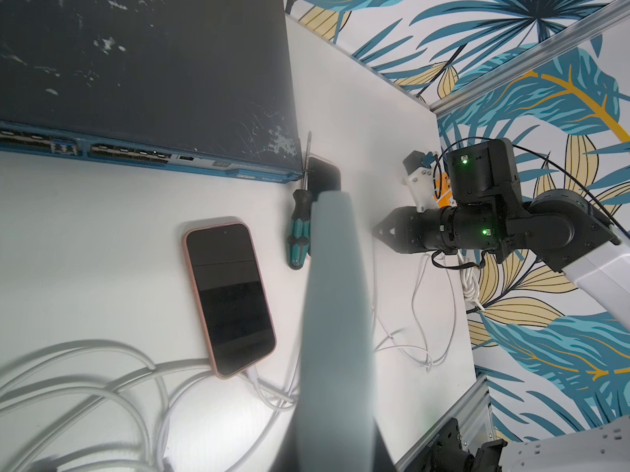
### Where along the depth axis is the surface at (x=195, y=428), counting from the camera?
26.6 centimeters from the camera.

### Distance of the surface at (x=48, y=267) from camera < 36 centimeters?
yes

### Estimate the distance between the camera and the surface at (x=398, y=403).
Around 46.1 centimeters.

